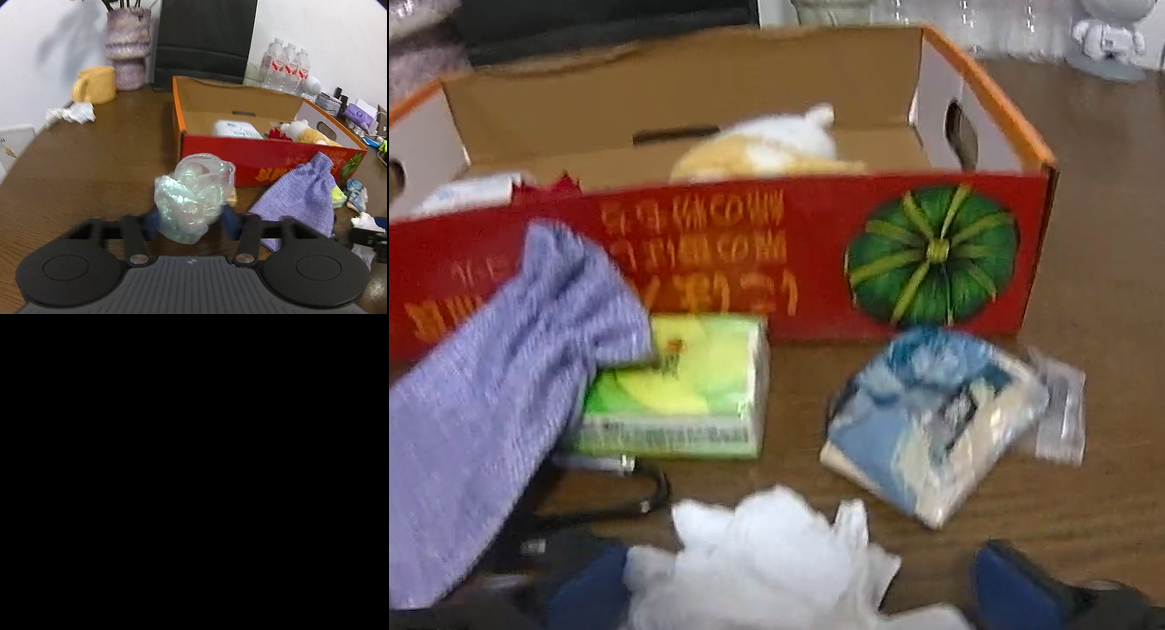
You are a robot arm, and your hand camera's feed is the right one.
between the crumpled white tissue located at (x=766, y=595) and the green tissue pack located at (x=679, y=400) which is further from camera green tissue pack
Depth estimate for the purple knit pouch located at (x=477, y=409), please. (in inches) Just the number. 7.8
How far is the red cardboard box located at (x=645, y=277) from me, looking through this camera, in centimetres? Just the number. 22.5
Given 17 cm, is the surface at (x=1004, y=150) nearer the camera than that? No.
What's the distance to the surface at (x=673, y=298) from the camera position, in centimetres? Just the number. 23.0
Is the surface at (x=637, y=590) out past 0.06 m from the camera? Yes.
